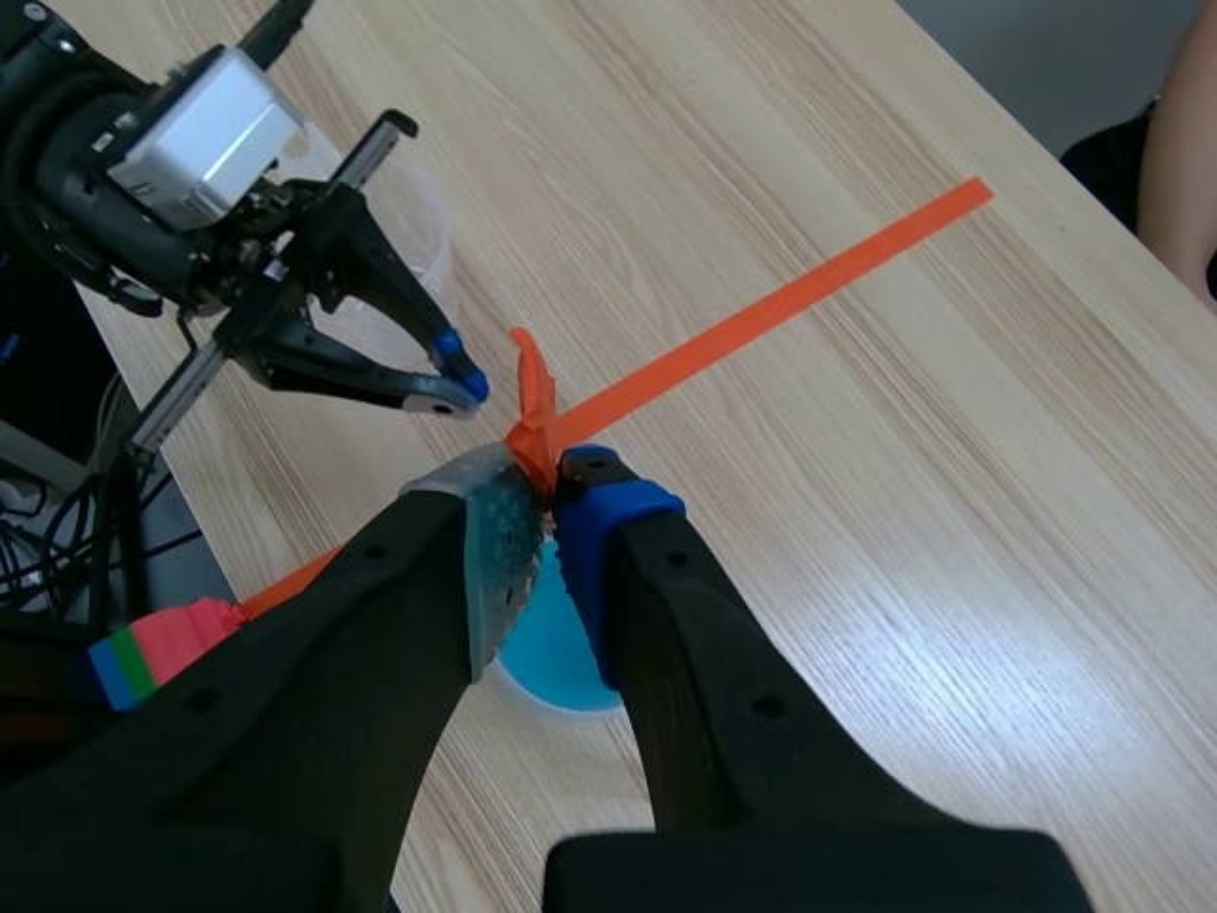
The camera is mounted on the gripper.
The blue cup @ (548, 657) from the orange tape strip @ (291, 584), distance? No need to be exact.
14 cm
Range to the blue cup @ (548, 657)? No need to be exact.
36 cm
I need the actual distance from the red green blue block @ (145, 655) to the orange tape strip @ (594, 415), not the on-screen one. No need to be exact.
25 cm
